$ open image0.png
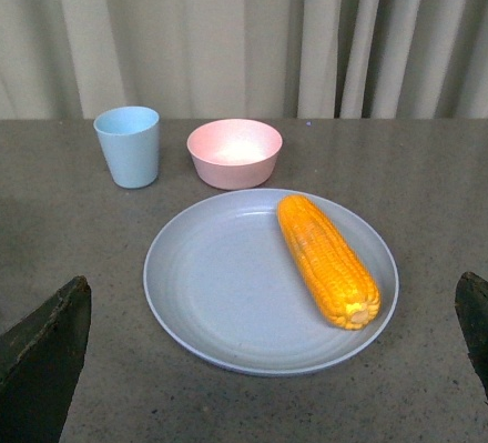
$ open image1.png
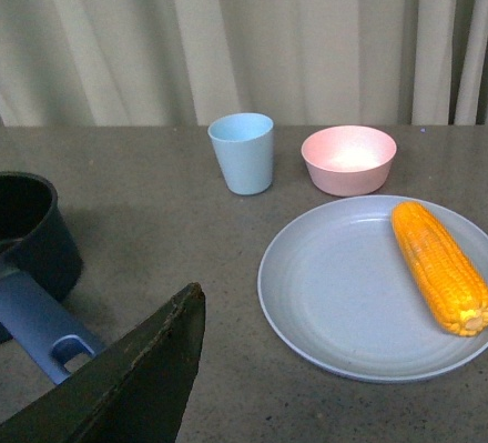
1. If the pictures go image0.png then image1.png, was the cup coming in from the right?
no
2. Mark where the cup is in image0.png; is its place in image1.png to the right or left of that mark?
right
